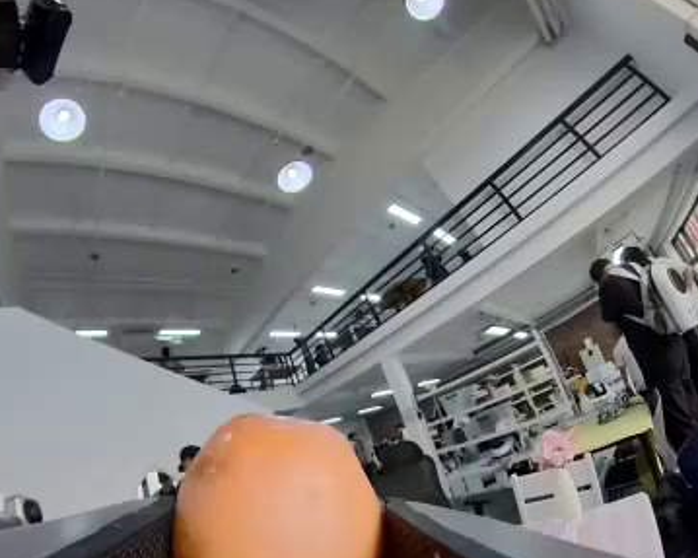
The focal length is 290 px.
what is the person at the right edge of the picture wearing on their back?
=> it's a mostly white backpack.
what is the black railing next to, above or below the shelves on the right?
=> the black railing is above the shelves, along the edge of the upper floor.
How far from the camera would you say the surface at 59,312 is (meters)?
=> The camera is 4.48 metres from the surface at 59,312.
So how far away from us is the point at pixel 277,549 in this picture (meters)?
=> About 0.06 metres from the camera.
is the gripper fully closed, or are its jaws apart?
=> the jaws are apart, with a rounded orange object between them.
